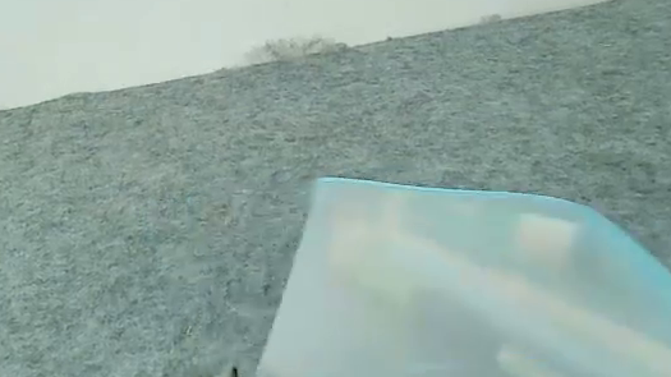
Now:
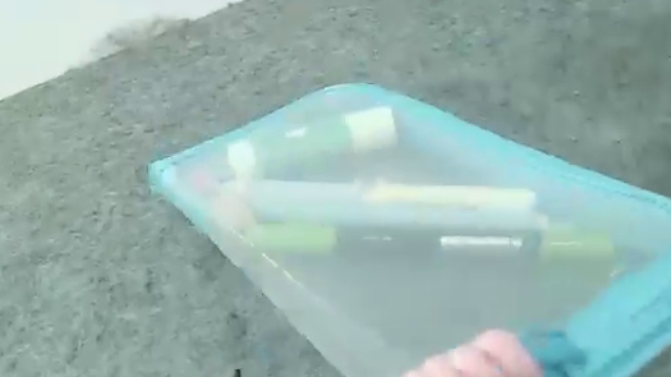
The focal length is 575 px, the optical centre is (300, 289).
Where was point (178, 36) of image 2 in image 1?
[332, 58]
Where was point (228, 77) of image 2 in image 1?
[377, 105]
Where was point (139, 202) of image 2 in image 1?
[271, 205]
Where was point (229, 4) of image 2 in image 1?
[389, 38]
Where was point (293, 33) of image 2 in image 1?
[449, 77]
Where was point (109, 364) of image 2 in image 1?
[214, 356]
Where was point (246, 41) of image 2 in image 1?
[400, 75]
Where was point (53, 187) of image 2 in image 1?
[188, 173]
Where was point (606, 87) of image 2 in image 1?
out of view
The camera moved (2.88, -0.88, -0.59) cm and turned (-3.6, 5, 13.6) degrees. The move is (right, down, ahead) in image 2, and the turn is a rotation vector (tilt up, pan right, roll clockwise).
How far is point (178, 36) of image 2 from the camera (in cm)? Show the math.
Same point in image 1: (332, 58)
Lens distortion: small
Without the rotation = (332, 58) rotated by (3.6, -5, -13.6) degrees = (221, 19)
Parallax in x = 221 - 178 = 43 px
Pixels from centre = 221 - 300 = -79 px
Depth = (focal length × move right - pixels from centre × move ahead) / parallax = (575 × 2.88 - (-79) × (-0.59)) / 43 = (1656 - 46.61) / 43 = 1609.39 / 43 = 37.4 cm
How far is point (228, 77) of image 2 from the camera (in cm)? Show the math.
Same point in image 1: (377, 105)
Lens distortion: small
Without the rotation = (377, 105) rotated by (3.6, -5, -13.6) degrees = (278, 58)
Parallax in x = 278 - 228 = 50 px
Pixels from centre = 278 - 300 = -22 px
Depth = (focal length × move right - pixels from centre × move ahead) / parallax = (575 × 2.88 - (-22) × (-0.59)) / 50 = (1656 - 12.98) / 50 = 1643.02 / 50 = 32.9 cm
